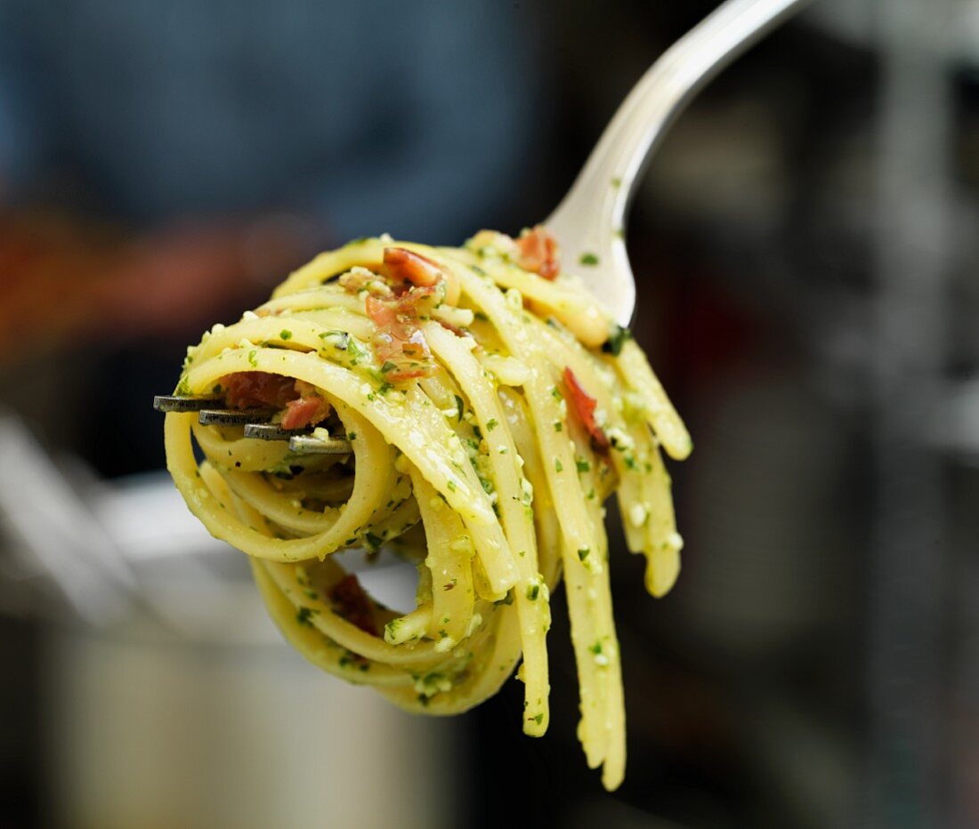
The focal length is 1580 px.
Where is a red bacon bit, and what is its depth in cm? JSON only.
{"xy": [276, 397], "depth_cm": 18.9}
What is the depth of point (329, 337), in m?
0.183
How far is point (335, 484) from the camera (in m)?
0.197
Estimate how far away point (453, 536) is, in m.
0.185
